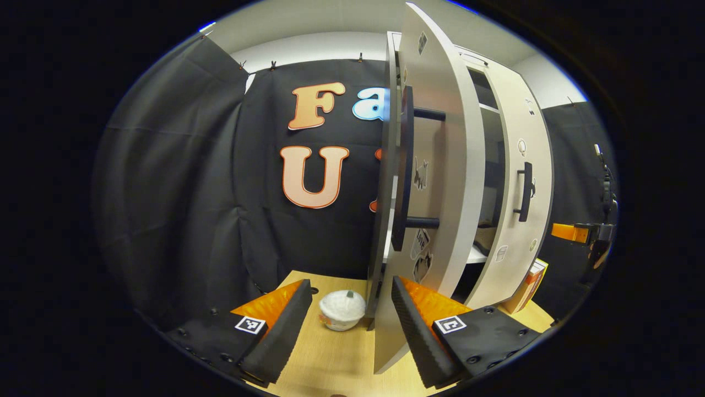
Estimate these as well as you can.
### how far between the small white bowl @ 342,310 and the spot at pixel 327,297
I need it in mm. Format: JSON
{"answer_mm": 62}

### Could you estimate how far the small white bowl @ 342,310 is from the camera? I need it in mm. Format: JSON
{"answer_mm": 396}

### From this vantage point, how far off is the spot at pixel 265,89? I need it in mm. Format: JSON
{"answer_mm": 783}

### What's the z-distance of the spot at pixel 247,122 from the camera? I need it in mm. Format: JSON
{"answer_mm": 749}

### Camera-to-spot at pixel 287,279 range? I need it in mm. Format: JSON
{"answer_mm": 774}

